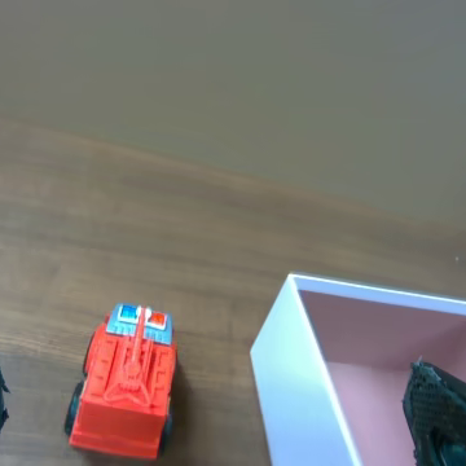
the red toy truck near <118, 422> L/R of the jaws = left
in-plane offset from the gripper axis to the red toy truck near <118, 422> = left 4.5 cm; down 11.1 cm
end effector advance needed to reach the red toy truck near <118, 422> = 8.1 cm
